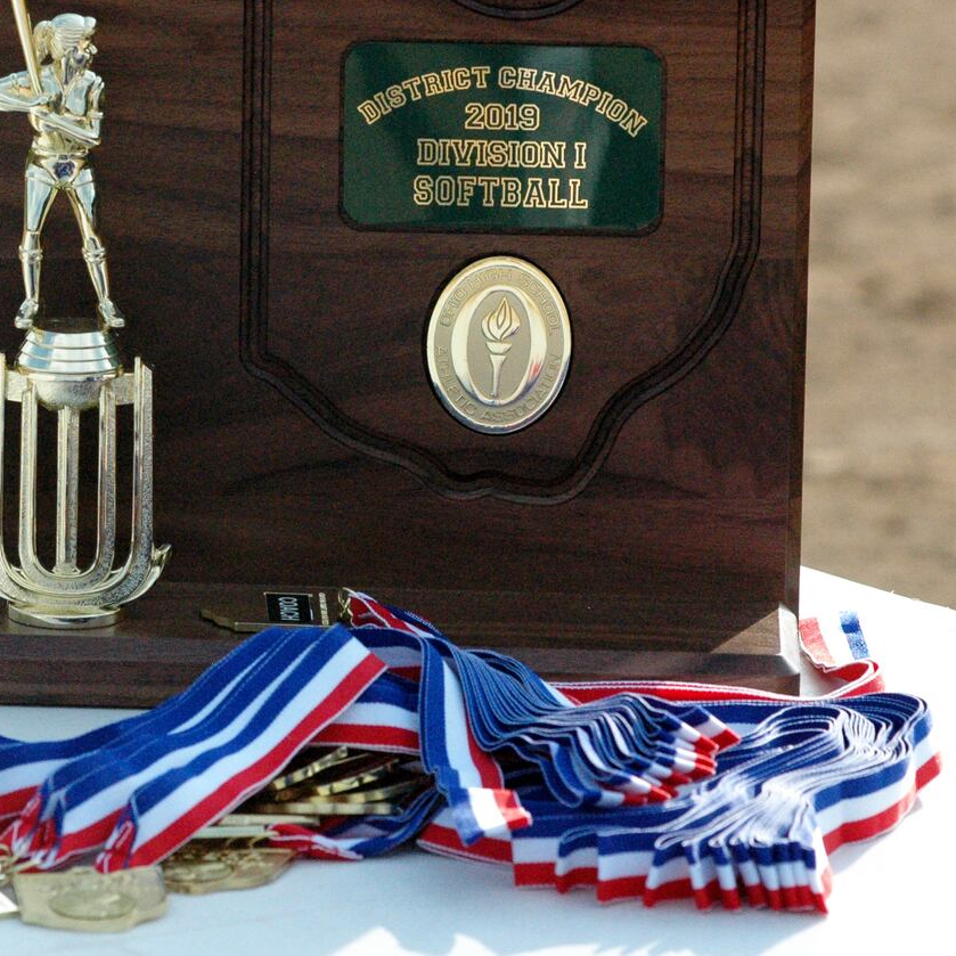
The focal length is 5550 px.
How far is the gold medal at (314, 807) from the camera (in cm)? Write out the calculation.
Edges: (252, 807), (394, 807)
Real size: about 4.5 cm
Size in the image = 394 - 252 = 142 px
Distance from the camera = focal length * real size / size in the image = 5550 * 4.5 / 142 = 175.9 cm
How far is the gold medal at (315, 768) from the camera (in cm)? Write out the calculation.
Edges: (268, 787), (350, 750)
Real size: about 2.9 cm
Size in the image = sqrt((350 - 268)^2 + (787 - 750)^2) = 90 px
Distance from the camera = focal length * real size / size in the image = 5550 * 2.9 / 90 = 178.8 cm
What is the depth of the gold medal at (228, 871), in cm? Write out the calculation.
Edges: (162, 868), (293, 860)
Real size: about 4.1 cm
Size in the image = sqrt((293 - 162)^2 + (868 - 860)^2) = 131 px
Distance from the camera = focal length * real size / size in the image = 5550 * 4.1 / 131 = 173.7 cm
